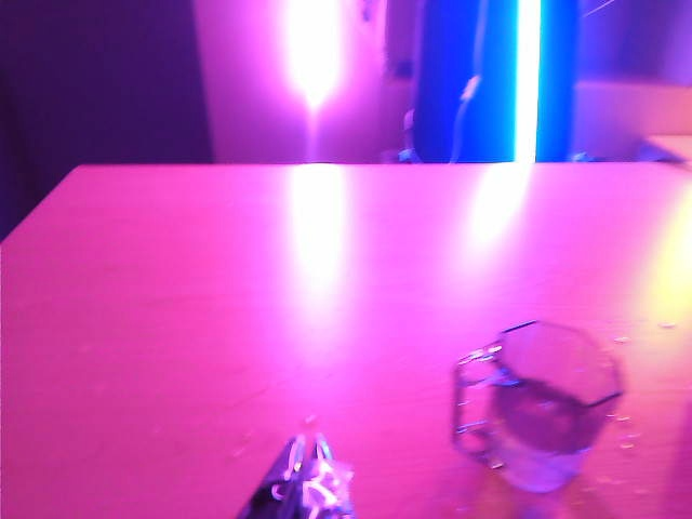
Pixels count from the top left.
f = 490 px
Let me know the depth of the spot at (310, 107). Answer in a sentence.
Seen from the camera, the spot at (310, 107) lies at a depth of 141.3cm.

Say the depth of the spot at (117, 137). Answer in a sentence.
From the viewpoint of this photo, the spot at (117, 137) is 176.6cm away.

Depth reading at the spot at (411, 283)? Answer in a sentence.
The spot at (411, 283) has a depth from the camera of 57.6cm.

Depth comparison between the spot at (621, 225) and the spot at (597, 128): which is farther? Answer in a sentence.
Of the two, the spot at (621, 225) and the spot at (597, 128), the farther is the spot at (597, 128).

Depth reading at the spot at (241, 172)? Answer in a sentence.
The spot at (241, 172) has a depth from the camera of 85.4cm.

